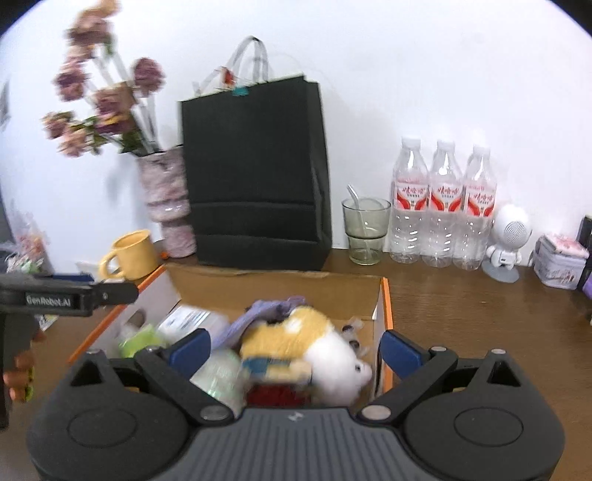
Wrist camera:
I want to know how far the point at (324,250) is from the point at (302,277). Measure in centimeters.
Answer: 15.0cm
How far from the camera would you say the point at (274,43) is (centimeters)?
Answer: 39.5cm
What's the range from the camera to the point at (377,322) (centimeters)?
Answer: 31.8cm
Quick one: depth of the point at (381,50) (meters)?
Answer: 0.350m
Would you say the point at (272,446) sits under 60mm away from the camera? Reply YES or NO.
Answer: YES
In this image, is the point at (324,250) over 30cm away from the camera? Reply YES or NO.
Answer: YES
